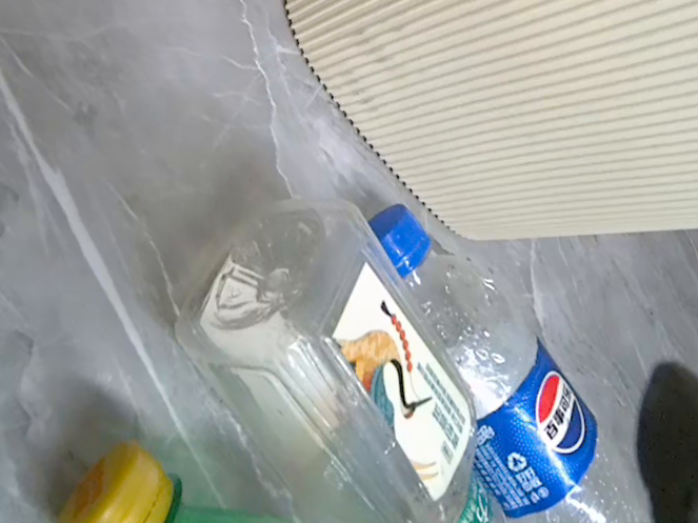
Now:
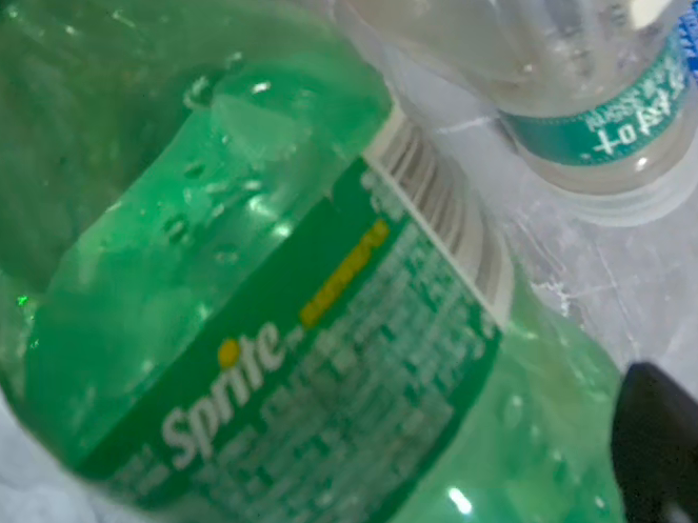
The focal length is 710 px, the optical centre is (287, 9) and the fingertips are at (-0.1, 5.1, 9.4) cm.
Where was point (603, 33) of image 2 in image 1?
[420, 507]
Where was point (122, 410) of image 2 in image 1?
out of view
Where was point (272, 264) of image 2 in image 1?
out of view
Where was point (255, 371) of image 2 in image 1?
out of view
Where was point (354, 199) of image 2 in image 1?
out of view
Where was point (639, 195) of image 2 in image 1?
out of view
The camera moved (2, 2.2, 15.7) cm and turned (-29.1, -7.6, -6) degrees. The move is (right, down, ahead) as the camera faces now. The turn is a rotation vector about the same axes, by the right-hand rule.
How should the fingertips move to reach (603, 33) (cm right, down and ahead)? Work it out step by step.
In image 1: (420, 507)
Lens distortion: small, but non-square pixels can throw off triangulation
Depth ≈ 9.9 cm
Right of the camera = (x - centre x) · depth / focal length = (603 - 287) · 9.9 / 710 = 4.4 cm
Down from the camera = (y - centre y) · depth / focal length = (33 - 9) · 9.9 / 710 = 0.3 cm
Offset = (right, down, depth) - fingertips = (4.4, 0.3, 9.9) - (-0.1, 5.1, 9.4) = (4.5, -4.8, 0.5) cm
If I closed now, would that point be between the fingertips? no
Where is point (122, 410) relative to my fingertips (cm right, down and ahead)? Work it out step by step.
In image 1: out of view, so can't triangulate
Depth ≈ 7.4 cm
Right of the camera ≈ -1.7 cm
Down from the camera ≈ 3.9 cm
Offset = (right, down, depth) - fingertips = (-1.7, 3.9, 7.4) - (-0.1, 5.1, 9.4) = (-1.6, -1.2, -2.0) cm
If I closed now, would that point be between the fingertips? no
